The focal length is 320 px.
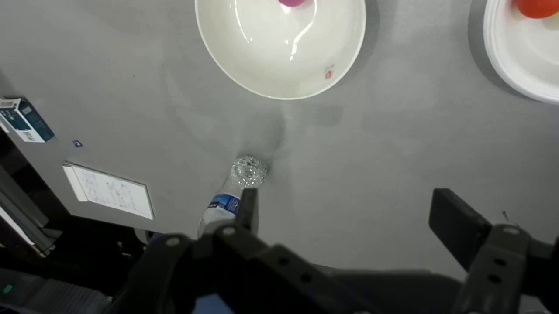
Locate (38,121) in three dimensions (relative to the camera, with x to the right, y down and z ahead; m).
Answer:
(-0.502, -0.076, 0.665)

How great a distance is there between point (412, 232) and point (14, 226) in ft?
3.791

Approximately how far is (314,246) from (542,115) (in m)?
0.465

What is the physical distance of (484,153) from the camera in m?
0.440

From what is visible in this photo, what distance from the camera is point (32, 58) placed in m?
0.553

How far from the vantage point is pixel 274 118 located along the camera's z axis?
19.53 inches

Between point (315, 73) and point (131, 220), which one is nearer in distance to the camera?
point (315, 73)

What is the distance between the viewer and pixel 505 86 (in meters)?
0.374

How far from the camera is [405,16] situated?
35.3 cm

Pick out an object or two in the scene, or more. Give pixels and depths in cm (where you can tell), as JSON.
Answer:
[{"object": "partly cut-off white bowl", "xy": [280, 57], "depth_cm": 39.3}, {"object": "purple ball", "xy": [292, 1]}, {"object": "notepad", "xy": [114, 191], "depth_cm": 77.7}]

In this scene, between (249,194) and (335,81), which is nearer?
(249,194)

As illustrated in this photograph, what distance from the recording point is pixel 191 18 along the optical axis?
1.390ft

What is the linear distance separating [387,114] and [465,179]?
0.162 m

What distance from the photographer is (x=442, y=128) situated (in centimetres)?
43.1

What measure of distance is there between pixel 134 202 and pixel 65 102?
28.3cm

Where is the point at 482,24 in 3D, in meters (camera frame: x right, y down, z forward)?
(0.204, -0.135, 0.325)

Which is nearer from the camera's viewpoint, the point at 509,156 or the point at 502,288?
the point at 502,288

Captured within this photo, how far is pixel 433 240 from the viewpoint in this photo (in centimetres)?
58.5
